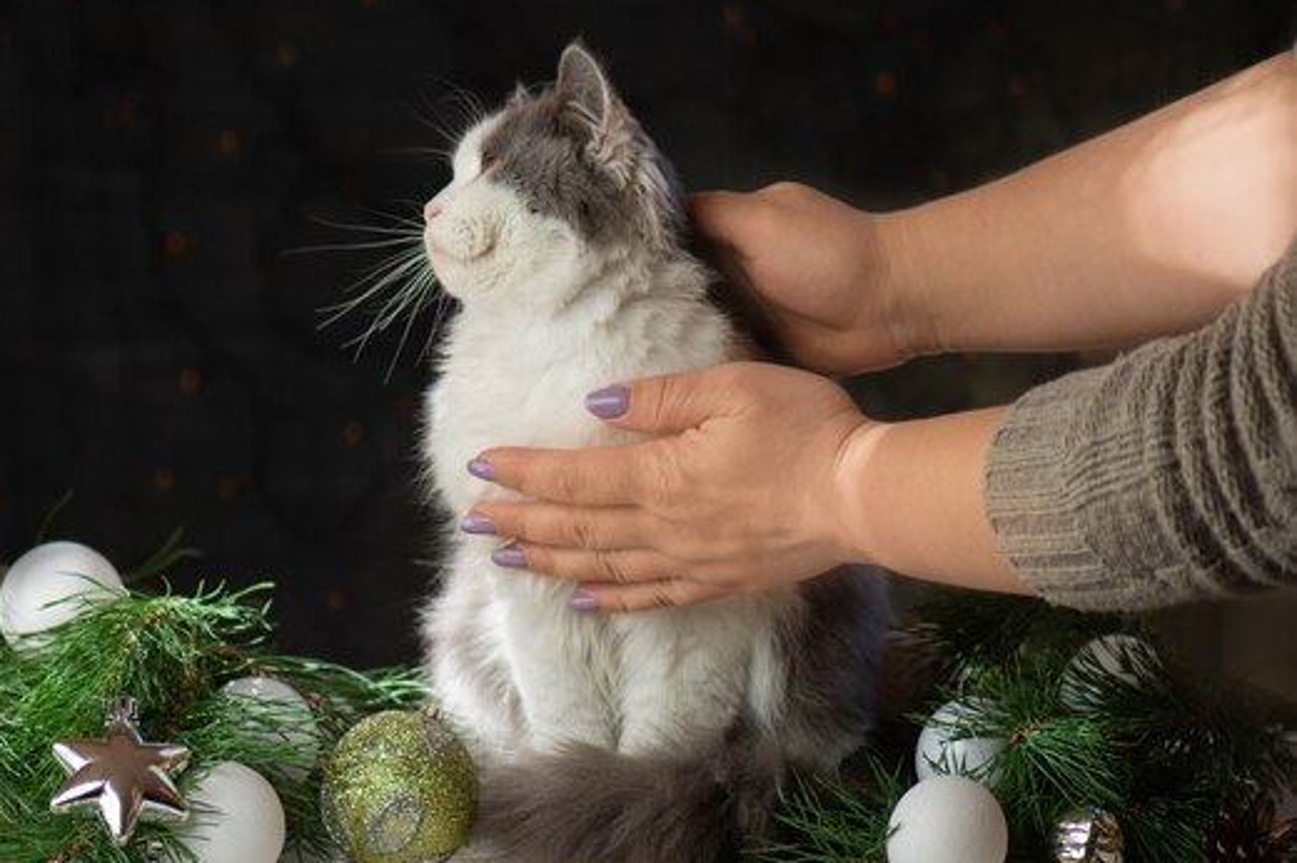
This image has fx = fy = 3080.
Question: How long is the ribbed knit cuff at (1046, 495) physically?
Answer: 0.3 feet.

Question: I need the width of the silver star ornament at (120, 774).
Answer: 0.2 feet.

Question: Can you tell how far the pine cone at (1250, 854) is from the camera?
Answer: 4.4 feet.

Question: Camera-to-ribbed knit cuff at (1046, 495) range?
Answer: 4.0 feet.

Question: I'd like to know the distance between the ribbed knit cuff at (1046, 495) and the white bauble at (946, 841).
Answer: 0.6 feet.

